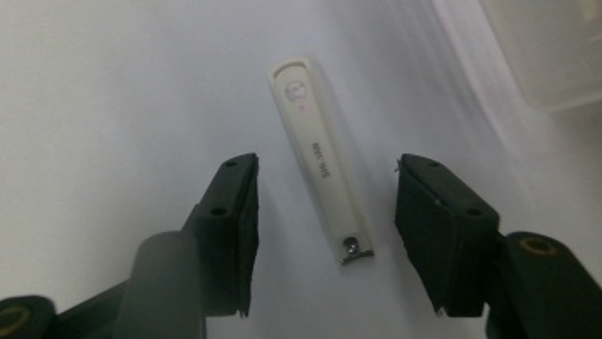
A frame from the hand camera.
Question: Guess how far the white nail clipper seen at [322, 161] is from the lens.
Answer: Close to 12.7 cm.

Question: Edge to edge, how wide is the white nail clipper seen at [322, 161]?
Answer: roughly 1.3 cm

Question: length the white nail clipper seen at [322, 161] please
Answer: Around 7.3 cm long.

